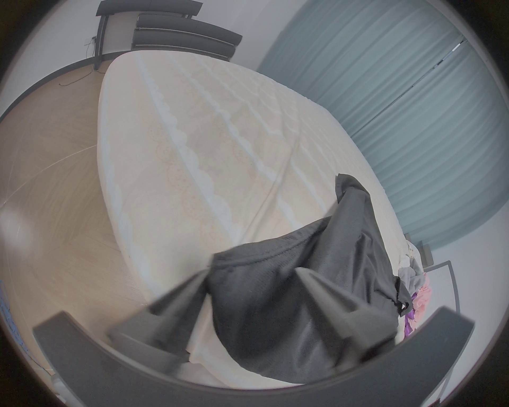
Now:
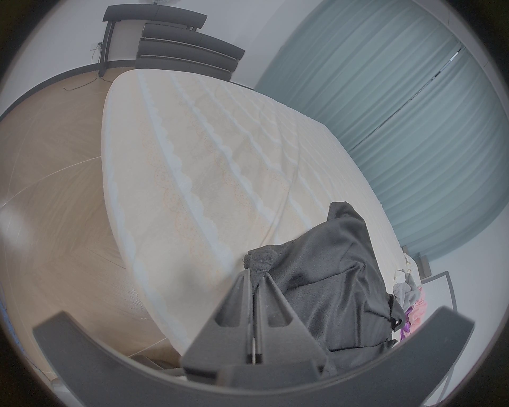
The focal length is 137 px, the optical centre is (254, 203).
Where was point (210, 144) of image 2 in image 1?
[207, 107]
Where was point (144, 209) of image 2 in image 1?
[135, 161]
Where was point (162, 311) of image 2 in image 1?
[146, 275]
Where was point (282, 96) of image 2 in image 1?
[281, 81]
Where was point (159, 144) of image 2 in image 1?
[155, 106]
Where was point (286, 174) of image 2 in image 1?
[287, 141]
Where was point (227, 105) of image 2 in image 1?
[225, 79]
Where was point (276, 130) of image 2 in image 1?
[276, 104]
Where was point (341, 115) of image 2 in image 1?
[343, 100]
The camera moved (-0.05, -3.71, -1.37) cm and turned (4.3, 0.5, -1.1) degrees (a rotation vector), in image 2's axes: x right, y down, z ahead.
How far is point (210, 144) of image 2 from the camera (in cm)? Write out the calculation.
Same point in image 1: (207, 107)
Lens distortion: too large to triangulate
Depth by eye ≈ 18.6 cm
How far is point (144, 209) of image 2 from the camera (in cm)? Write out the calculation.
Same point in image 1: (135, 161)
Lens distortion: too large to triangulate
Depth by eye ≈ 10.8 cm
